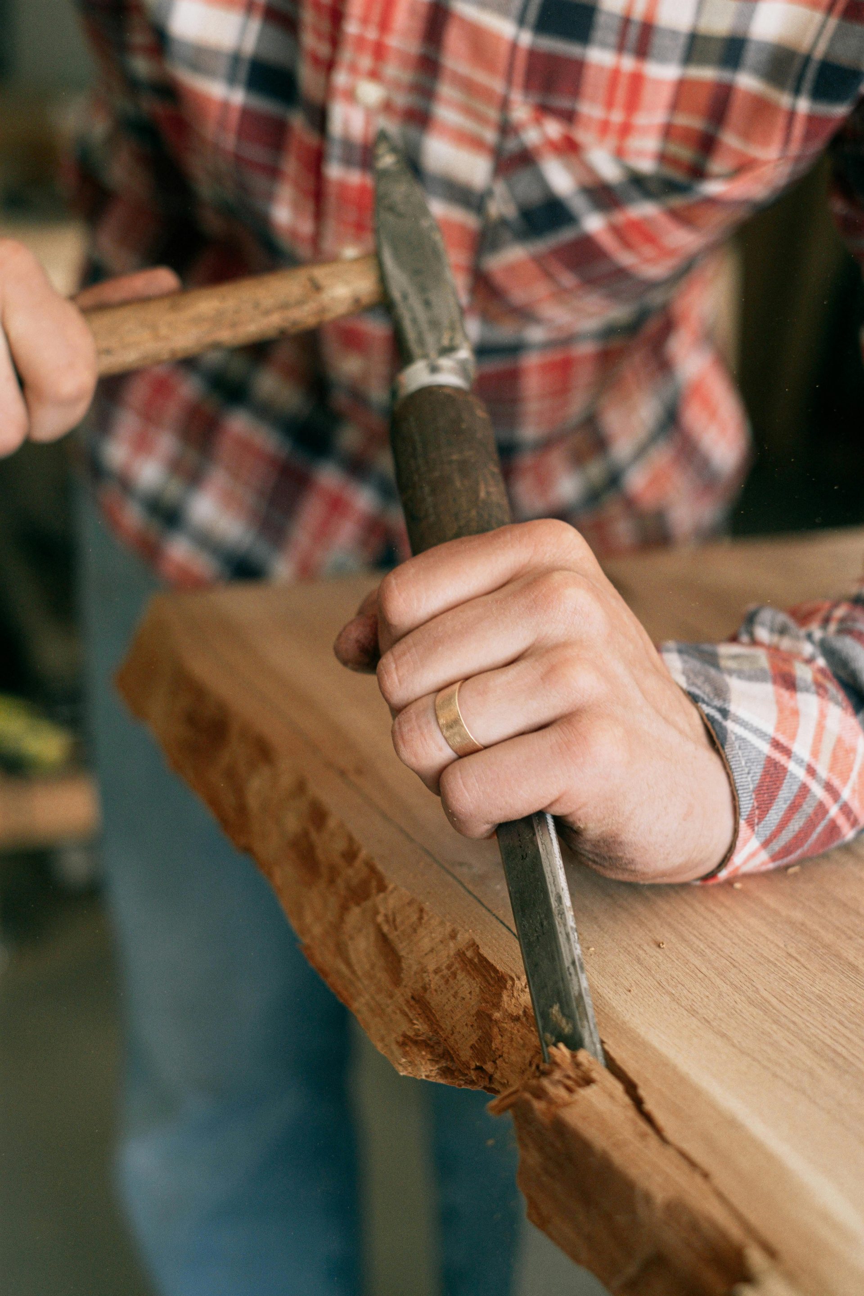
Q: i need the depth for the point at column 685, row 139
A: 67.0cm.
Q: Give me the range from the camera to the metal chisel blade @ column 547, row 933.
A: 48.6cm.
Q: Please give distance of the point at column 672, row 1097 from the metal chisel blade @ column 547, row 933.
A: 6.6cm.
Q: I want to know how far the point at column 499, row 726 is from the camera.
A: 49.3cm.
